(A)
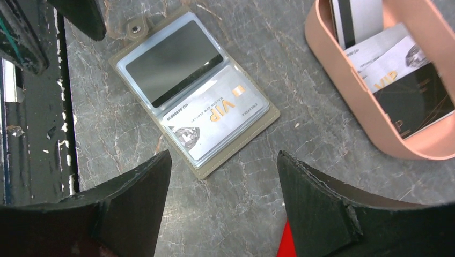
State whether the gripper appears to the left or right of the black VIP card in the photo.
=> left
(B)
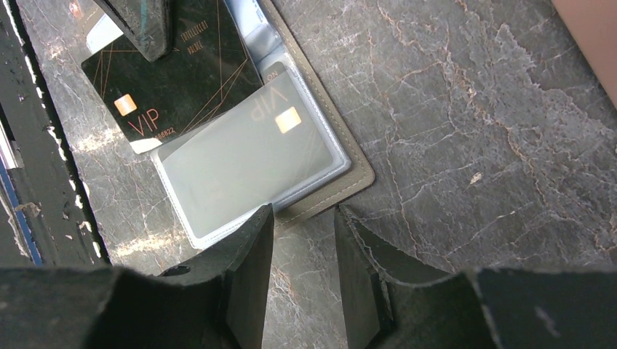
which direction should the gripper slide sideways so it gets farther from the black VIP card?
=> right
